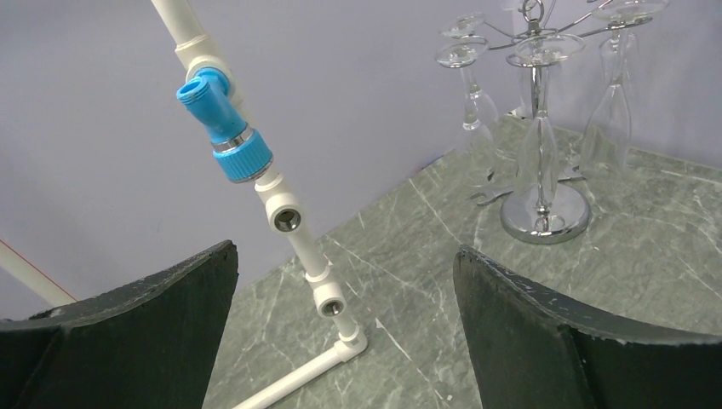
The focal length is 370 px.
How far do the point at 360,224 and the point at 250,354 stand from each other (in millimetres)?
343

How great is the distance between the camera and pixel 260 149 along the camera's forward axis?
0.881ft

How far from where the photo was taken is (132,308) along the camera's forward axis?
8.1 centimetres

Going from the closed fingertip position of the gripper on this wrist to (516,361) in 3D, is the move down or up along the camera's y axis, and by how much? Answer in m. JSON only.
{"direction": "down", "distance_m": 0.021}

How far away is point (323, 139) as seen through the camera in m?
0.756

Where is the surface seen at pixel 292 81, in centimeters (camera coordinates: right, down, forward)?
(-12.5, -23.2, 67.9)

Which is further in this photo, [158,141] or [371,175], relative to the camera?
[371,175]

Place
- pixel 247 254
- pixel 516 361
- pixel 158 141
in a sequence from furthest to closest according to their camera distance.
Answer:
pixel 247 254, pixel 158 141, pixel 516 361

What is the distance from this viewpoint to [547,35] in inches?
17.28

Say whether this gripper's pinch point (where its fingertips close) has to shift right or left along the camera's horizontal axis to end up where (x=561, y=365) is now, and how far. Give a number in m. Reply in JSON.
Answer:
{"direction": "right", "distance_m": 0.045}

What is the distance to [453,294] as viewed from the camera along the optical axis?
603 mm

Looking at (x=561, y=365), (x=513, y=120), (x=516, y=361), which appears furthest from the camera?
(x=513, y=120)

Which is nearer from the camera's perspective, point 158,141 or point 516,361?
point 516,361

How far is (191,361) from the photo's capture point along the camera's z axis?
0.109 m

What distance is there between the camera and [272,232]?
0.781 meters

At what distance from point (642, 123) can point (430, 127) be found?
0.424 m

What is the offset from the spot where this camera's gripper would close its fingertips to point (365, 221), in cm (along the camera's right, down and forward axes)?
(1.9, 1.4, 67.8)

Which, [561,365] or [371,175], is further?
[371,175]

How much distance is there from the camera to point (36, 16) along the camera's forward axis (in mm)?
484

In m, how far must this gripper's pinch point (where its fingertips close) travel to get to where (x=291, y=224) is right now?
0.251

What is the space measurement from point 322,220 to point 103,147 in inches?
16.83

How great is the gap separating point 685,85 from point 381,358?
69.0cm

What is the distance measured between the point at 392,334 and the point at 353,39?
21.28 inches

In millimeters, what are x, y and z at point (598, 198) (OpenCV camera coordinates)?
(426, -16, 650)

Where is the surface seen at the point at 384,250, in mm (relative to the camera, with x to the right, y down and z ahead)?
(49, 88, 735)

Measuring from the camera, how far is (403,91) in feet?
2.632

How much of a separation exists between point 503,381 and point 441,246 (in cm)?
60.5
